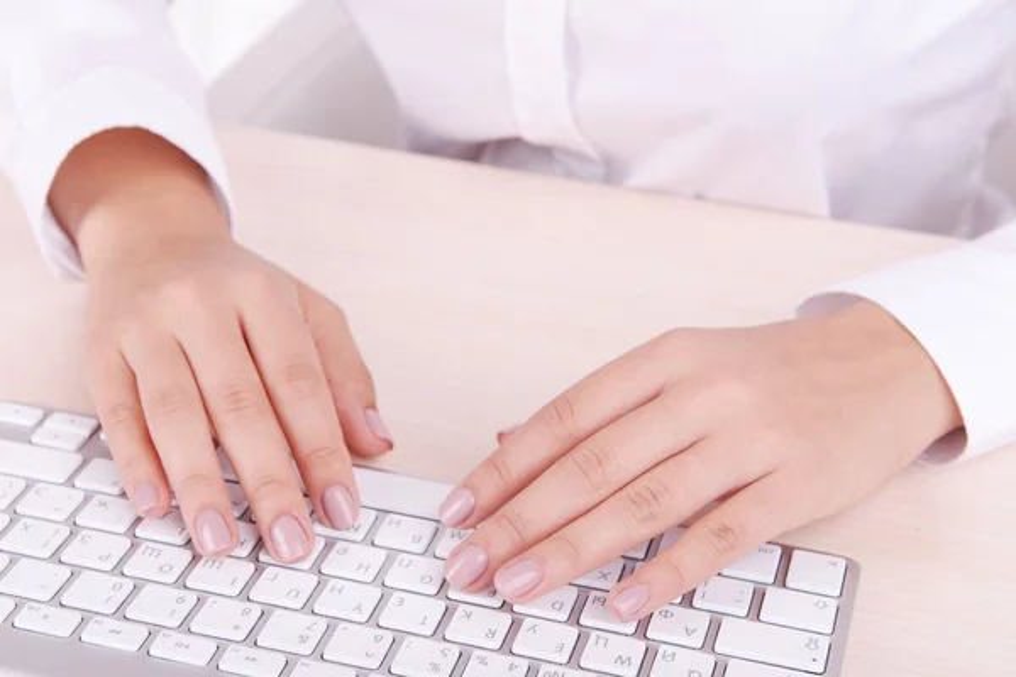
1. Please, the length of the keycap at (773, 645)? No need to be exact.
roughly 3 cm
2. From the image, estimate how long the keyboard key at (798, 610) really is. No need to be exact.
roughly 2 cm
